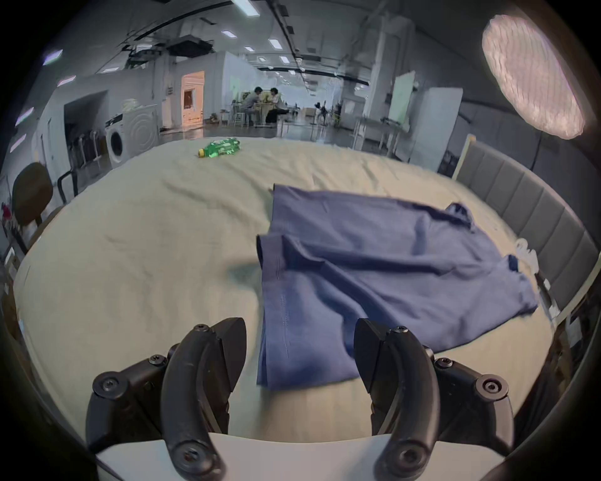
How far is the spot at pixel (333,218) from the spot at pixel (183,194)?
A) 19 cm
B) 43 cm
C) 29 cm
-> C
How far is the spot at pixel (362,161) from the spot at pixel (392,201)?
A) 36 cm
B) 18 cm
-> A
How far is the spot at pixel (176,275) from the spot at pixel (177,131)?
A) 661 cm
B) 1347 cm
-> A
